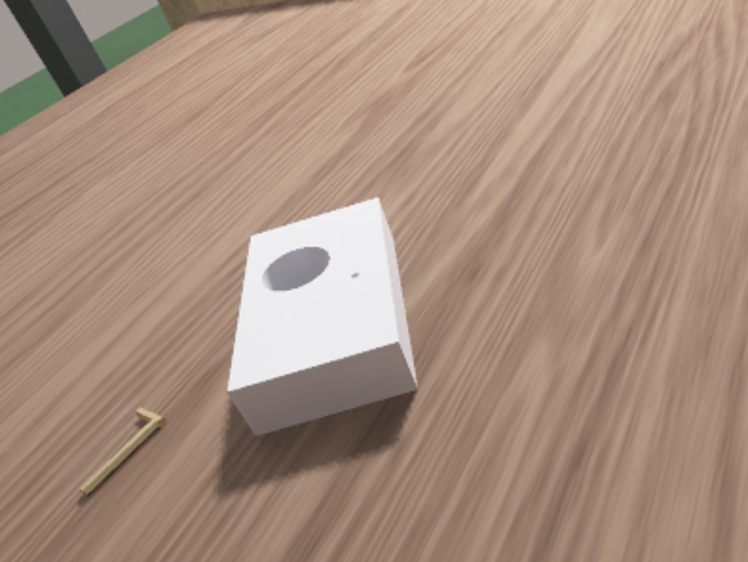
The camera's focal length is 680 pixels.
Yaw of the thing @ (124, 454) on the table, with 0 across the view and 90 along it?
52 degrees
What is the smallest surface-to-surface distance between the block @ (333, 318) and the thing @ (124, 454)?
6.2 centimetres
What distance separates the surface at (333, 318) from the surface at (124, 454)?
15.4 centimetres
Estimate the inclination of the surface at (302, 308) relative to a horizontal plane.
0 degrees
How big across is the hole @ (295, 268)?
4.9 centimetres
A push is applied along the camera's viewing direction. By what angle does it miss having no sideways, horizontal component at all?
56 degrees
